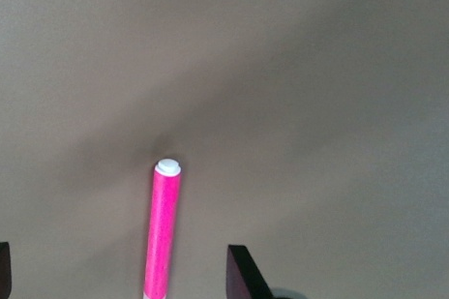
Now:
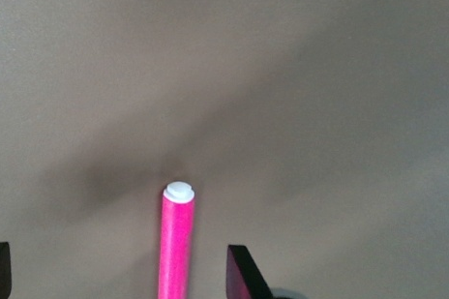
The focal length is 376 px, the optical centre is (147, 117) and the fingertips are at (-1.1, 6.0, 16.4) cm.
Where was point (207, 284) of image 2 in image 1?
[190, 245]
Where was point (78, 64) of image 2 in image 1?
[88, 57]
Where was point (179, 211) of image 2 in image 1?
[168, 183]
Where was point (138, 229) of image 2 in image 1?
[131, 199]
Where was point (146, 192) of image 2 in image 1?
[139, 167]
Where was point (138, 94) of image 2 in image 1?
[138, 83]
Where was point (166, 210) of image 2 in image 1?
[157, 182]
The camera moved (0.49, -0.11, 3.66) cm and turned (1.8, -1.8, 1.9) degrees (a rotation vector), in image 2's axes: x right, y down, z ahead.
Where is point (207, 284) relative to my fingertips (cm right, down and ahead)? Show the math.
Match in image 1: (190, 245)
Lens distortion: small
Without the rotation = (190, 245) rotated by (-1.8, 1.8, -1.9) degrees = (207, 257)
Shift in y = 257 - 284 = -27 px
Pixels from centre = 257 - 117 = 140 px
Depth = (focal length · move down - pixels from centre · move ahead) / shift = (376 · (-0.11) - 140 · 3.66) / (-27) = (-41.36 - 512.4) / (-27) = -553.76 / (-27) = 20.5 cm
Right of the camera = (x - centre x) · depth / focal length = (207 - 147) · 20.5 / 376 = 3.3 cm
Down from the camera = (y - centre y) · depth / focal length = (284 - 117) · 20.5 / 376 = 9.1 cm
From the fingertips = (right, down, depth) - fingertips = (3.3, 9.1, 20.5) - (-1.1, 6.0, 16.4) = (4.4, 3.1, 4.1) cm
Would the fingertips close on that exact spot? no
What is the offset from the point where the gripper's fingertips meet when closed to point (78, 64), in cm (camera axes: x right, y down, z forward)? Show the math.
Match in image 1: (88, 57)
Lens distortion: small
Without the rotation = (88, 57) rotated by (-1.8, 1.8, -1.9) degrees = (99, 71)
Shift in x = 99 - 78 = 21 px
Pixels from centre = 99 - 147 = -48 px
Depth = (focal length · move right - pixels from centre · move ahead) / shift = (376 · 0.49 - (-48) · 3.66) / 21 = (184.24 - (-175.68)) / 21 = 359.92 / 21 = 17.1 cm
Right of the camera = (x - centre x) · depth / focal length = (78 - 147) · 17.1 / 376 = -3.1 cm
Down from the camera = (y - centre y) · depth / focal length = (64 - 117) · 17.1 / 376 = -2.4 cm
From the fingertips = (right, down, depth) - fingertips = (-3.1, -2.4, 17.1) - (-1.1, 6.0, 16.4) = (-2.0, -8.4, 0.7) cm
Would the fingertips close on that exact spot? no
